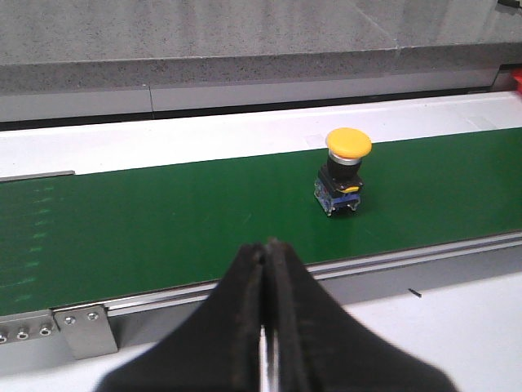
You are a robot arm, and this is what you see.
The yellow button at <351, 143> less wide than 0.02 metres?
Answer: No
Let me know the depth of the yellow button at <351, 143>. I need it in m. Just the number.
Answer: 0.329
